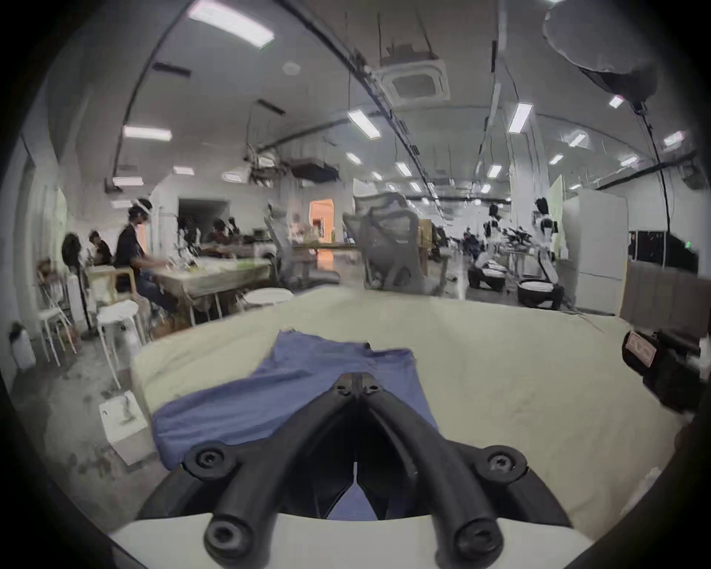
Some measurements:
### What is the depth value of point (x=337, y=102) (feet)? Format: JSON
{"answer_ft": 12.0}

### Tell me the distance from the viewpoint to point (x=352, y=360). Measure in feet. Format: JSON
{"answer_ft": 1.6}

### In this picture, how far from the camera is point (x=370, y=126) (feet)? Format: JSON
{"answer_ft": 12.0}

### Is point (x=222, y=345) less than 0.8 ft out from the lens? Format: JSON
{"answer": false}

### Is point (x=358, y=109) nearer than 18 ft to the camera or not? Format: JSON
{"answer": true}

### Say the depth of point (x=496, y=136). Measure in feet. Format: JSON
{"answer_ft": 14.1}

### Quick check: how far is point (x=496, y=136) from point (x=358, y=109) (feet)? Format: JSON
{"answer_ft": 14.6}

